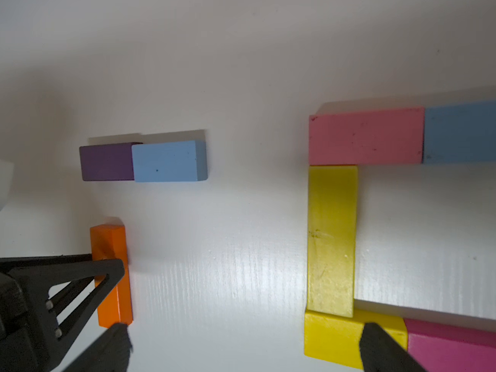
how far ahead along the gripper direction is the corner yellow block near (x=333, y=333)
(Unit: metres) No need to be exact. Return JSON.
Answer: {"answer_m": 0.05}
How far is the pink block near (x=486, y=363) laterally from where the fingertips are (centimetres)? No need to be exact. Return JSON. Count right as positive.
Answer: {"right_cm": 13}
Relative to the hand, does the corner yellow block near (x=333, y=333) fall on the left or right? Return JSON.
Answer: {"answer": "right"}
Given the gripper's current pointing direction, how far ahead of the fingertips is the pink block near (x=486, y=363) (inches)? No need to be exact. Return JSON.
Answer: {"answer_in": 1}
